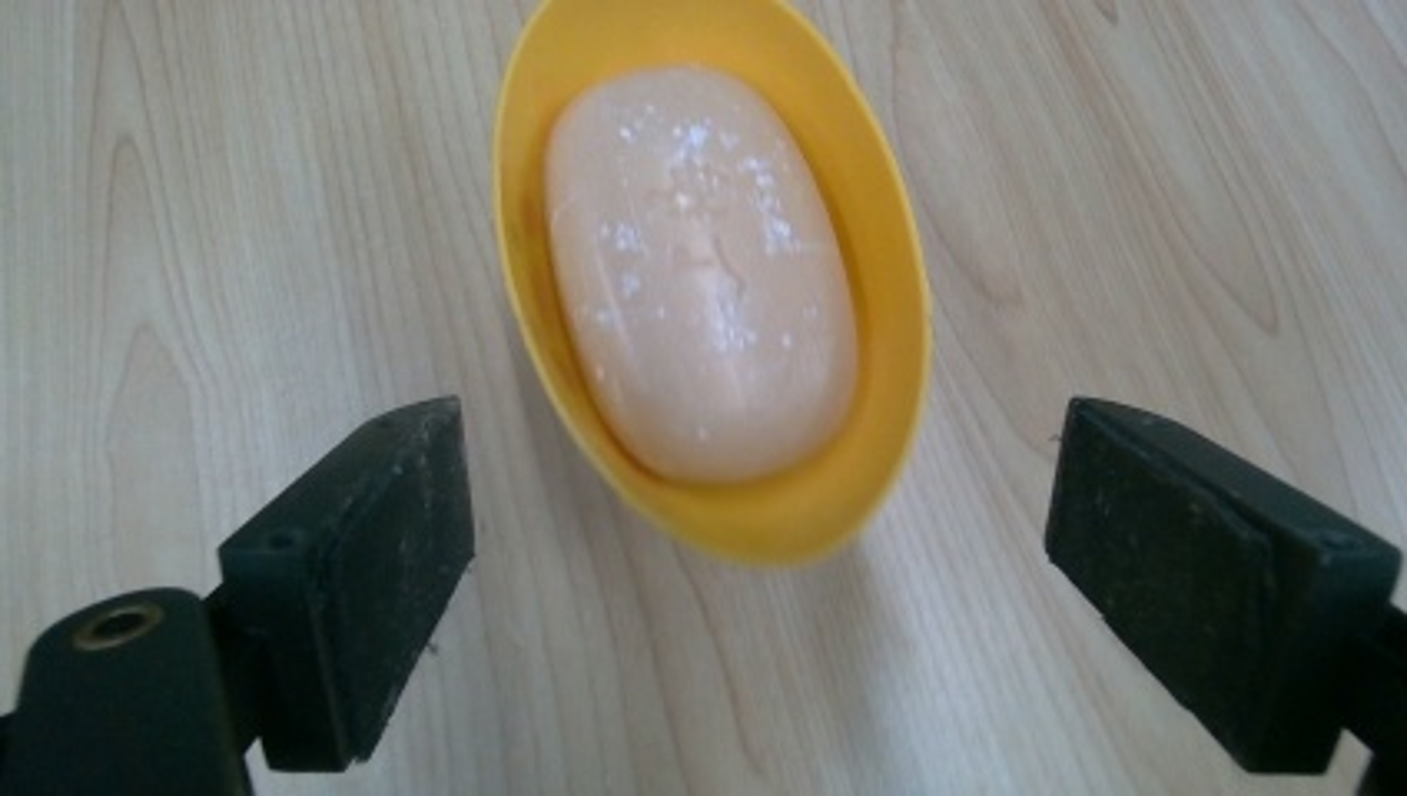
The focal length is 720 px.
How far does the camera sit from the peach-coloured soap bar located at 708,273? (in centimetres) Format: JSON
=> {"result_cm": 13.4}
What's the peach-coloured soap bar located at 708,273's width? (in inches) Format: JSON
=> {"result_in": 2.1}
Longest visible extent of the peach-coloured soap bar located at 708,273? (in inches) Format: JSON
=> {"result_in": 3.4}
